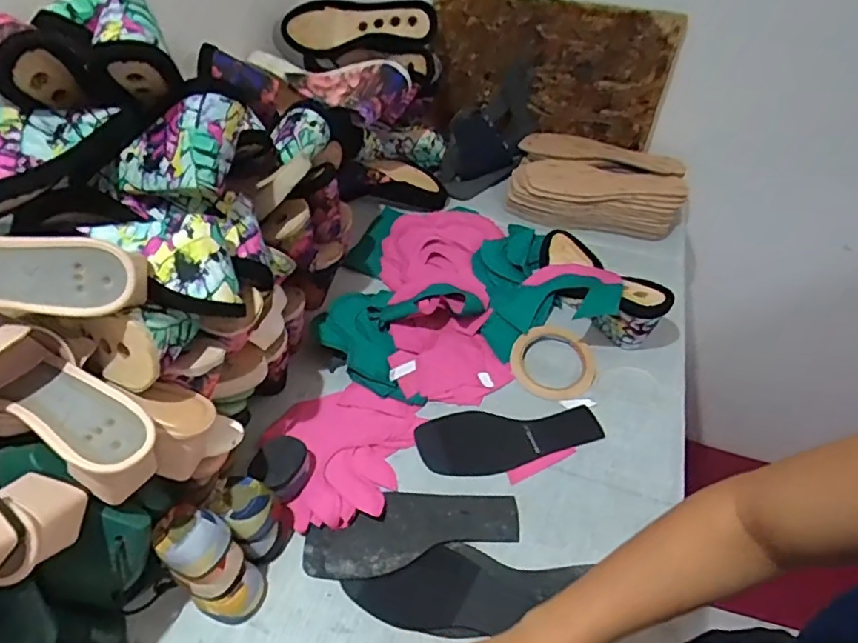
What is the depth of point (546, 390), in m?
0.698
